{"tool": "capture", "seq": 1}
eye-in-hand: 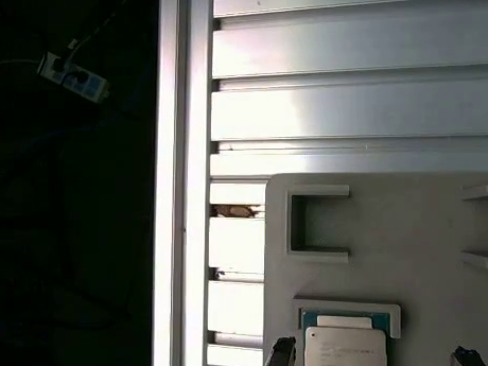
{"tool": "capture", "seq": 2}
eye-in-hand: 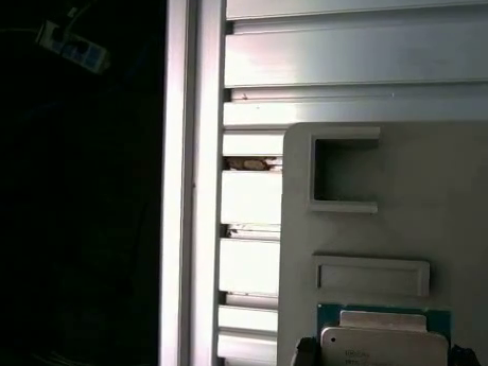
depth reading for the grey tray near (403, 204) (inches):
8.5
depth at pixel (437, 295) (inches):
8.3
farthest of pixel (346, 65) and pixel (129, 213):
pixel (129, 213)
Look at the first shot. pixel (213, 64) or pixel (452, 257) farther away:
pixel (213, 64)
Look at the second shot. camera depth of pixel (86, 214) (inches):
45.5
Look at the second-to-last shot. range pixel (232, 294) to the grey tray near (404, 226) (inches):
4.2
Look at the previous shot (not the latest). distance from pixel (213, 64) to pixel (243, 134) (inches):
1.9
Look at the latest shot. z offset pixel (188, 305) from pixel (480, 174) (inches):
1.3
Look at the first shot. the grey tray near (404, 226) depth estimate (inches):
9.1
